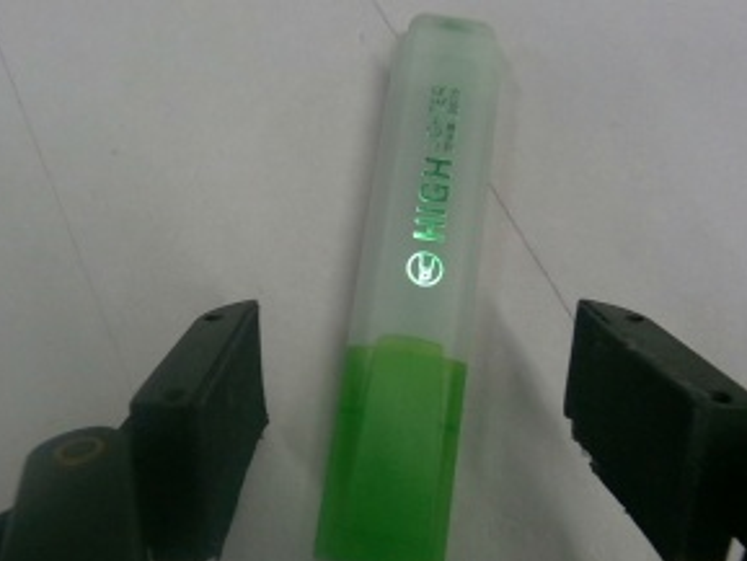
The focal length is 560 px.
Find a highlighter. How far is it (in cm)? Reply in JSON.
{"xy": [383, 520], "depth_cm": 9.8}
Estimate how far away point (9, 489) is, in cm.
11.0
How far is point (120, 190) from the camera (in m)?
0.129
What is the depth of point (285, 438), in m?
0.115
